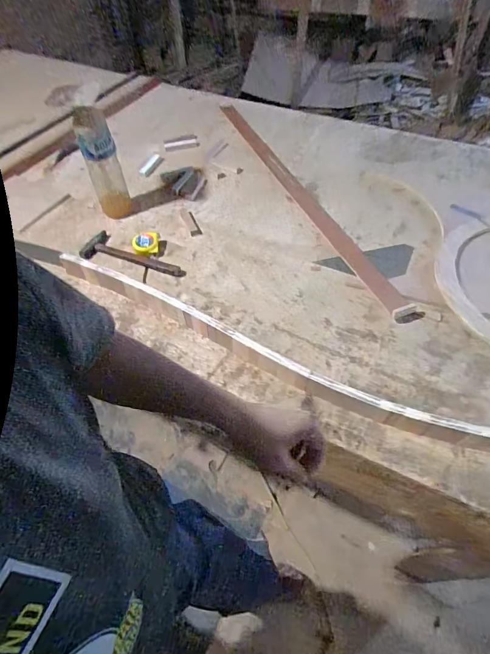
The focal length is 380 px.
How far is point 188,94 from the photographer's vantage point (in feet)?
4.918

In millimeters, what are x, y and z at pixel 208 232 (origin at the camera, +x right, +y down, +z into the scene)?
(-104, -267, 1069)

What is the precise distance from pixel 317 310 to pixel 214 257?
12.45 inches

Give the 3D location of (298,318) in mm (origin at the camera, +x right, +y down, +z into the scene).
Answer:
(125, -19, 883)

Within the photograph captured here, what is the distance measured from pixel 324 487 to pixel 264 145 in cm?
125.5

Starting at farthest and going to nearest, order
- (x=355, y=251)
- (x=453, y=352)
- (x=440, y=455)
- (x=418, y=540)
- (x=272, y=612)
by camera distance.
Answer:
(x=418, y=540), (x=272, y=612), (x=355, y=251), (x=453, y=352), (x=440, y=455)

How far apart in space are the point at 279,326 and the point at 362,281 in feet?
0.818

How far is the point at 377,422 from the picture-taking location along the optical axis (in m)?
0.729

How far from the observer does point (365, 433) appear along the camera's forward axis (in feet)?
2.343

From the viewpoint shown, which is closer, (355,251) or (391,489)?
(391,489)

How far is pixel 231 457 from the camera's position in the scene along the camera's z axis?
1.493 meters

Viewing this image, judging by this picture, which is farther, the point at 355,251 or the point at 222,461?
the point at 222,461

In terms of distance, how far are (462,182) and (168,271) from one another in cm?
103.0

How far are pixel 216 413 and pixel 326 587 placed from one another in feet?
3.666

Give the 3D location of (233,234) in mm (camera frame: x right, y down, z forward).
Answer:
(-33, -259, 1058)

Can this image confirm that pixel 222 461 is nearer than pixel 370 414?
No

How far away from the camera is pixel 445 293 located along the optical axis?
2.987ft

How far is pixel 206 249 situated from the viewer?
3.398 ft

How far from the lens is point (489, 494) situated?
643 millimetres

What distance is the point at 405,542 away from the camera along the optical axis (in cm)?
129.8

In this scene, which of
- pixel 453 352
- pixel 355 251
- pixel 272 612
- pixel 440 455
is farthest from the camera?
pixel 272 612

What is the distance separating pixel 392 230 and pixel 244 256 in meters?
0.424

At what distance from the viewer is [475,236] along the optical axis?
1013 mm
